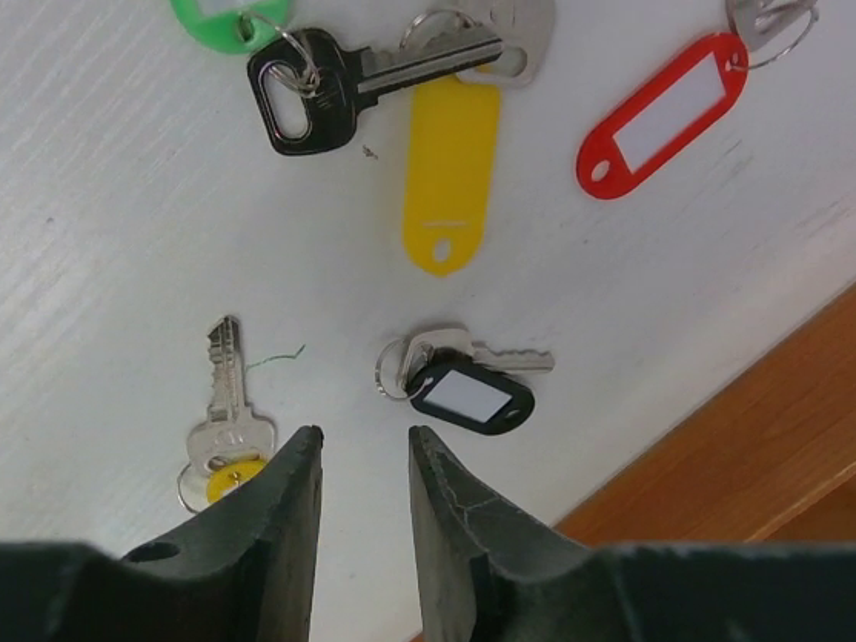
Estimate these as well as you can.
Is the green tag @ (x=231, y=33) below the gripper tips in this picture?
no
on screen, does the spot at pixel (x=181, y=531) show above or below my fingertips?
below
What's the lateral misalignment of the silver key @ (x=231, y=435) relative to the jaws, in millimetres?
left: 38 mm
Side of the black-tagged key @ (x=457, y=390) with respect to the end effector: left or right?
right
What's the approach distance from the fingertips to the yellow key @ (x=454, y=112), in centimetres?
4.5 cm
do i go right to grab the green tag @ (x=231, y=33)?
no
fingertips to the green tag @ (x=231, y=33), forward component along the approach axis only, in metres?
0.040 m
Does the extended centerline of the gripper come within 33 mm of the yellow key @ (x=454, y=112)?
no
